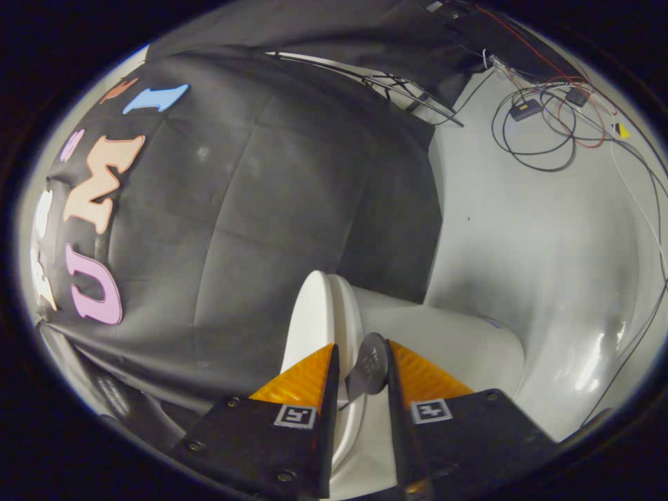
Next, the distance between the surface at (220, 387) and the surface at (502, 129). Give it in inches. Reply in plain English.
54.0in or so.

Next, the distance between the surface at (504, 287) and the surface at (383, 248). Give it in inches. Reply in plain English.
15.4in or so.

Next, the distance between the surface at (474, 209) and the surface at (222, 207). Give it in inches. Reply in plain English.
29.1in or so.

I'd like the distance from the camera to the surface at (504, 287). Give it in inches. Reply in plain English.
I'd estimate 16.1in.

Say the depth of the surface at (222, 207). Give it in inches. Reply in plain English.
The depth is 23.1in.

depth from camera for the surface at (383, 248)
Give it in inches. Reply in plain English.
Around 27.9in.

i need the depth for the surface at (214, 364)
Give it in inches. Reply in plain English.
Around 24.0in.

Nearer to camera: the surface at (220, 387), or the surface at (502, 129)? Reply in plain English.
I'd say the surface at (502, 129).

